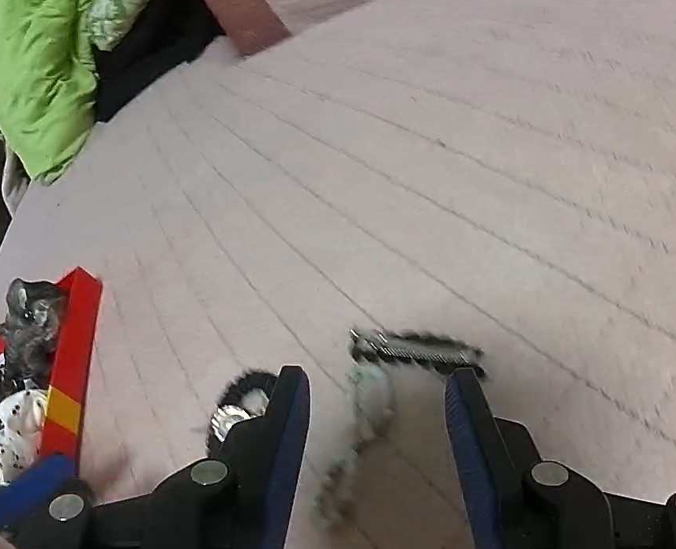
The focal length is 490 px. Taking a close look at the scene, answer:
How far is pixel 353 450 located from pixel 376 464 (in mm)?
13

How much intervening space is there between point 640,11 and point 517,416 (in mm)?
272

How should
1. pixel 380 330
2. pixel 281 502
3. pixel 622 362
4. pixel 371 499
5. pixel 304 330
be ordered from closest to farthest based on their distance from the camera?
pixel 281 502 → pixel 622 362 → pixel 371 499 → pixel 380 330 → pixel 304 330

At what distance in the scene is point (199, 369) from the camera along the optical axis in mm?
278

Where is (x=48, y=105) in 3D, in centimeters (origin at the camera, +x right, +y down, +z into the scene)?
(-45.2, -25.3, 62.0)

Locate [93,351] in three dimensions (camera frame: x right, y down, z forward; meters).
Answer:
(-0.200, 0.064, 0.358)

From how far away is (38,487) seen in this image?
0.630 feet

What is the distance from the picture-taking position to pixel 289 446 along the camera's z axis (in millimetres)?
95

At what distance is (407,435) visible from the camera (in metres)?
0.190

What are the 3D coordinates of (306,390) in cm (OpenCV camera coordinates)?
(-0.8, 2.9, 11.8)

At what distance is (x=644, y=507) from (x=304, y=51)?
476 millimetres

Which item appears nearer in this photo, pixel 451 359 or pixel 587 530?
pixel 587 530

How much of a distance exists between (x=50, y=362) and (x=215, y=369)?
18.2 centimetres

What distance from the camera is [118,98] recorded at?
0.642 metres

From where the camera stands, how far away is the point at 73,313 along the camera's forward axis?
35.3cm

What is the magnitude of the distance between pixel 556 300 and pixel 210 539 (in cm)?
16.4

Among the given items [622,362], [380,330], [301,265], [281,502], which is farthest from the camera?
[301,265]

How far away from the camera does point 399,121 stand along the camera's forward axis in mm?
303

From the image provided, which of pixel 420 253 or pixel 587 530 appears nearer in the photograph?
pixel 587 530

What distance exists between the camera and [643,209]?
0.181 m

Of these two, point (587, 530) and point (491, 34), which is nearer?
point (587, 530)

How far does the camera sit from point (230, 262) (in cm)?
31.8

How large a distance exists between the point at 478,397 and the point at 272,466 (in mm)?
47
